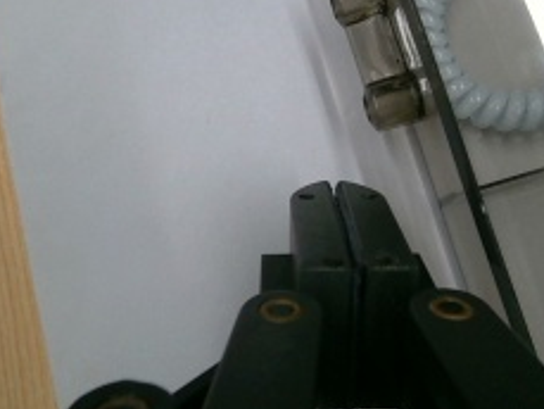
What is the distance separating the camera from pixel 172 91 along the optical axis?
0.130 meters

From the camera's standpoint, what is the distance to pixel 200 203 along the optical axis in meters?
0.127

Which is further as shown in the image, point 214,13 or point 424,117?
point 214,13

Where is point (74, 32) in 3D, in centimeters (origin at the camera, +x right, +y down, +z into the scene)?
(-5.1, -4.5, 13.4)

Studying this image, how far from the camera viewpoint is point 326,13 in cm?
12.8

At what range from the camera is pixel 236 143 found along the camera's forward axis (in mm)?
127

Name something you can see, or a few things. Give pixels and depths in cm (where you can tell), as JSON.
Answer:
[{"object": "white spiral hair tie", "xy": [526, 17]}, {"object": "handle", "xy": [381, 51], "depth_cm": 12.3}]

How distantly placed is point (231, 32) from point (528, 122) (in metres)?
0.076

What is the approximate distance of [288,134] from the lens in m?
0.126

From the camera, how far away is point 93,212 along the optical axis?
129mm

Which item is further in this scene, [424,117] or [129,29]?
[129,29]

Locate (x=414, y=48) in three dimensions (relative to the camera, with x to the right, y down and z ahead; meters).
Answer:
(0.030, -0.032, 0.105)

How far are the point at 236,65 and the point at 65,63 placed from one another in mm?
45

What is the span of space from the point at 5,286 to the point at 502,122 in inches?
5.45

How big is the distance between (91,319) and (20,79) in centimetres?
6.5

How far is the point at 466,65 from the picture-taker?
124 mm

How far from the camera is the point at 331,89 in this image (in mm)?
126
